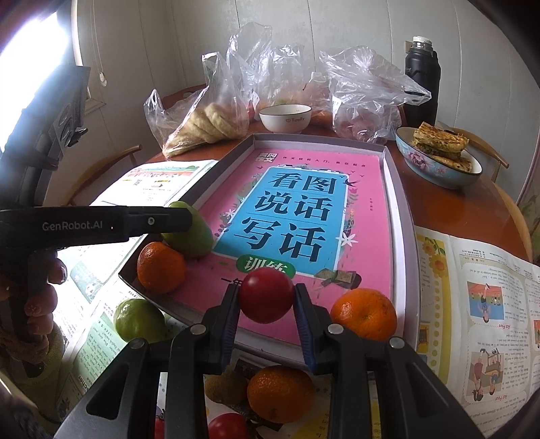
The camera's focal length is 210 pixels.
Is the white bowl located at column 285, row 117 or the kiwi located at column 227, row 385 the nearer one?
The kiwi is nearer the lens.

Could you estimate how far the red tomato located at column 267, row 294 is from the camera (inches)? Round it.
It's 4 in away.

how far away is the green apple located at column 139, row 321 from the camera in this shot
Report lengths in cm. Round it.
The green apple located at column 139, row 321 sits about 12 cm away.

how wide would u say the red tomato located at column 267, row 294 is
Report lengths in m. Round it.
Around 0.03 m across.

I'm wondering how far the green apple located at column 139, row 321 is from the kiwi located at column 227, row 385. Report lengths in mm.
Approximately 75 mm.

